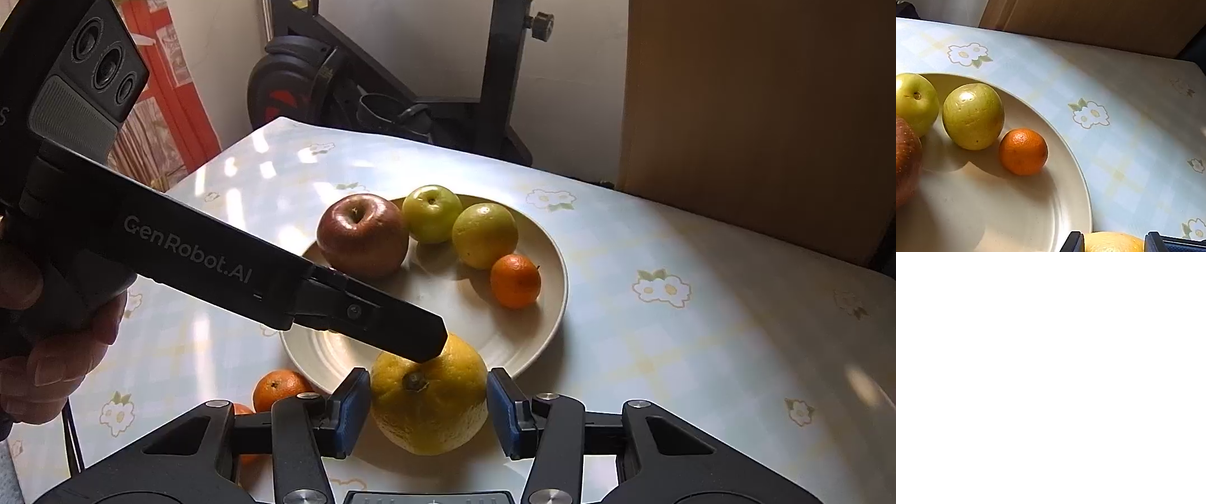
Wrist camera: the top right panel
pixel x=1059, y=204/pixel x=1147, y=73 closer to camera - pixel x=1059, y=204
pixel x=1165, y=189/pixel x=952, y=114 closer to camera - pixel x=952, y=114
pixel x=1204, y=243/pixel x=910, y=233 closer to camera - pixel x=1204, y=243
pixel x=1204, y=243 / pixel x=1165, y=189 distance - 6.4 inches
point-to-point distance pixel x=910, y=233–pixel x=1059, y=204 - 4.4 inches
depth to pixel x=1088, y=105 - 14.3 inches
